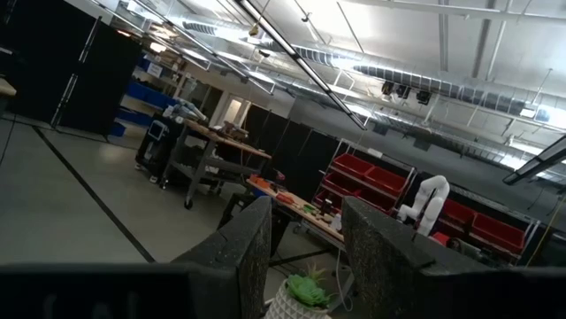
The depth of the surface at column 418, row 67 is 4.07 metres.
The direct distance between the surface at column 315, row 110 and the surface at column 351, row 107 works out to 0.72 metres.
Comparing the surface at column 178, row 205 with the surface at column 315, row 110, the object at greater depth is the surface at column 315, row 110.
